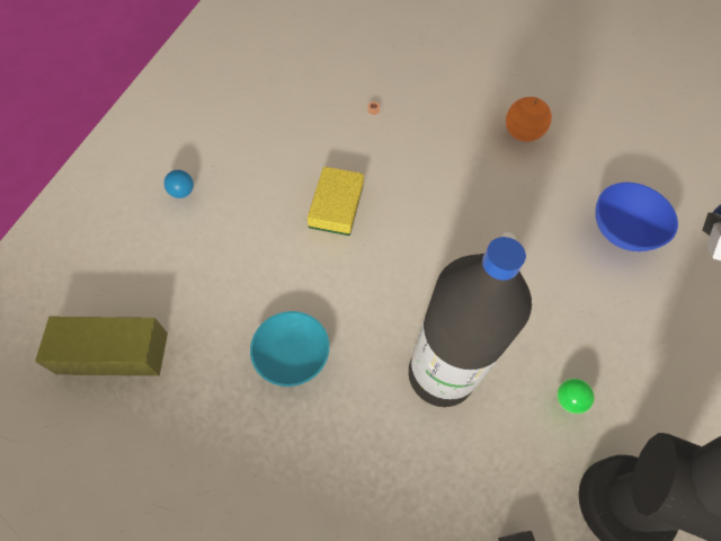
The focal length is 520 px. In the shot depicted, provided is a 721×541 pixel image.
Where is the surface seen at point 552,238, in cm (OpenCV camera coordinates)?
(28.6, -4.8, 77.9)

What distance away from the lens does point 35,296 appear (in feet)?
2.346

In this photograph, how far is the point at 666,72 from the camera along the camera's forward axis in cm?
95.2

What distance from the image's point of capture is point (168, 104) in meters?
0.888

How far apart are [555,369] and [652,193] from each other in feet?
1.029

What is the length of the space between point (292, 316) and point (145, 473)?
252 millimetres

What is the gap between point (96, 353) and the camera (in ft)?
2.046

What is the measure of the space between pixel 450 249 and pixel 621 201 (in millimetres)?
277

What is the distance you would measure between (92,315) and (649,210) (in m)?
0.813

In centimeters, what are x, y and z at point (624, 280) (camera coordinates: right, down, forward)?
(37.8, 1.4, 74.8)

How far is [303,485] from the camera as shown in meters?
0.610

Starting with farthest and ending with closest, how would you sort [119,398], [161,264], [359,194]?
[359,194] > [161,264] > [119,398]

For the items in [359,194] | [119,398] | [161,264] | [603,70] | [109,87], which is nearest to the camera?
[119,398]

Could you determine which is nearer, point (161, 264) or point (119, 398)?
point (119, 398)

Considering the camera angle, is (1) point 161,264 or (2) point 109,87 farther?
(2) point 109,87

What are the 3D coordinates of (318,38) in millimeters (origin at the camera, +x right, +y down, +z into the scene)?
(-79, -432, 974)

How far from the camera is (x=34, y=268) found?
2.413ft

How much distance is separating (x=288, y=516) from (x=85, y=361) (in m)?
0.301

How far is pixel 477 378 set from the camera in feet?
1.817

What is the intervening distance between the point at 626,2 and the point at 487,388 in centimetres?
86.5

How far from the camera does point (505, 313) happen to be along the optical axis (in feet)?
1.429

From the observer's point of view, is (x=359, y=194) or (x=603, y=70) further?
(x=603, y=70)

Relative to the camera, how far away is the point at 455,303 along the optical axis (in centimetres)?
44.7
